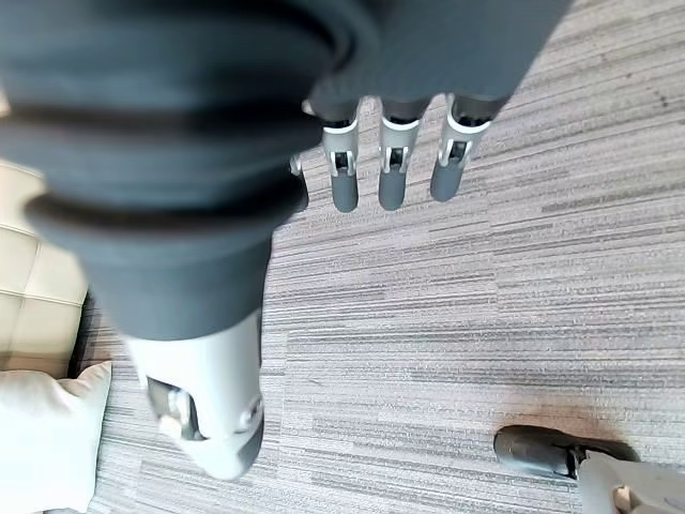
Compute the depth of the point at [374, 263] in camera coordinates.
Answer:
roughly 28 in
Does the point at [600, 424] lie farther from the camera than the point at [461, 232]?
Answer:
no
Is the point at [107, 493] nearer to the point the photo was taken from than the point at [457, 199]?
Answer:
no
